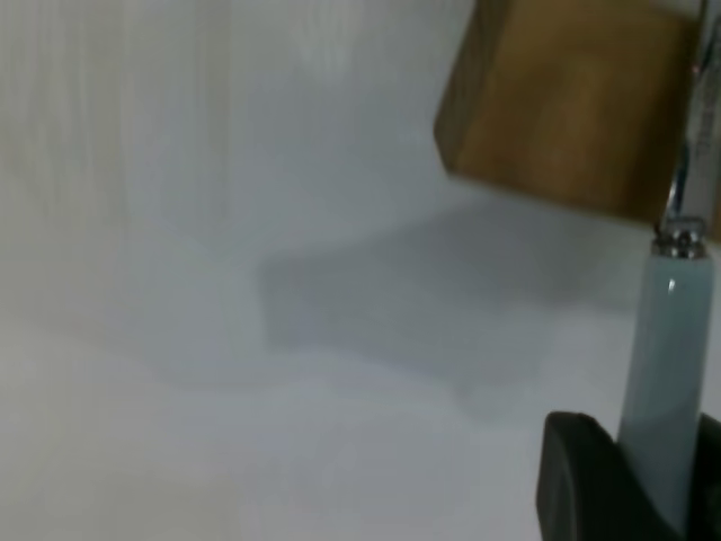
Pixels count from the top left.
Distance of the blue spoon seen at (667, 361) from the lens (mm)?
Roughly 103 mm.
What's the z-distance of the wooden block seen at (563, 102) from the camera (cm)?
Roughly 11.0 cm.
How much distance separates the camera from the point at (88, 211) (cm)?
Roughly 14.9 cm.
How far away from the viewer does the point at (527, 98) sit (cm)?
Roughly 11.0 cm.
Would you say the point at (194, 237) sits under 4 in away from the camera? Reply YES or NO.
NO.
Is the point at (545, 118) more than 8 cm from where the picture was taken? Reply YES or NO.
YES.
